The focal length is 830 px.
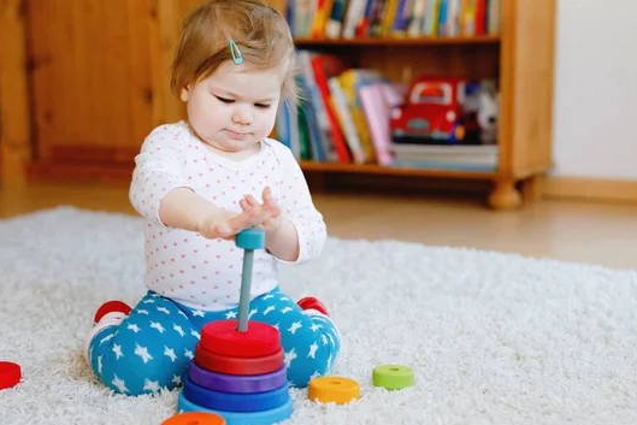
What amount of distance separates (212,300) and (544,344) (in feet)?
1.46

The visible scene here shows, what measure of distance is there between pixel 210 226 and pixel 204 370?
153 millimetres

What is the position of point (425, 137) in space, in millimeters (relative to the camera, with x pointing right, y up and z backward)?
(308, 215, -2379)

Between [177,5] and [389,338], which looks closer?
[389,338]

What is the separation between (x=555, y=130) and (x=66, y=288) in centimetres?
164

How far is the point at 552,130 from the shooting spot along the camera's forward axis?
2528mm

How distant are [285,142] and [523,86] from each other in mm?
762

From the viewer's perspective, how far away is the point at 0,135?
3106 millimetres

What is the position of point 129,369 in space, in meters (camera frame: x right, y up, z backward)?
(-0.21, -0.17, -0.91)

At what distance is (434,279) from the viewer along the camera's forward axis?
4.81ft

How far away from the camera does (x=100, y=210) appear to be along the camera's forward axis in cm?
235

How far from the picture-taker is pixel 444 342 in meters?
1.12

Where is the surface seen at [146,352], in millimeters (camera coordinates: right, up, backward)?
(-193, -157, -925)

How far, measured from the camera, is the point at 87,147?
3049 mm

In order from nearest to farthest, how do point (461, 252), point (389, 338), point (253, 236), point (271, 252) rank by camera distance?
point (253, 236) → point (271, 252) → point (389, 338) → point (461, 252)

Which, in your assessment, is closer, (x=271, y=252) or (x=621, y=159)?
(x=271, y=252)

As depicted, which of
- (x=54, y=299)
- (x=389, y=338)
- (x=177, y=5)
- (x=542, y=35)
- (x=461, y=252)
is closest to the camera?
(x=389, y=338)

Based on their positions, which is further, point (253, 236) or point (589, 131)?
point (589, 131)

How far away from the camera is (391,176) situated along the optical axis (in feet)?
9.31

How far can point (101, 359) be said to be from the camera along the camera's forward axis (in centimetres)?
94

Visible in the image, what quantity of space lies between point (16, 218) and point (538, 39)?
59.9 inches

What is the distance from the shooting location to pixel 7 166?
3.13 meters

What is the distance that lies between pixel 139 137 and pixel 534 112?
138 cm
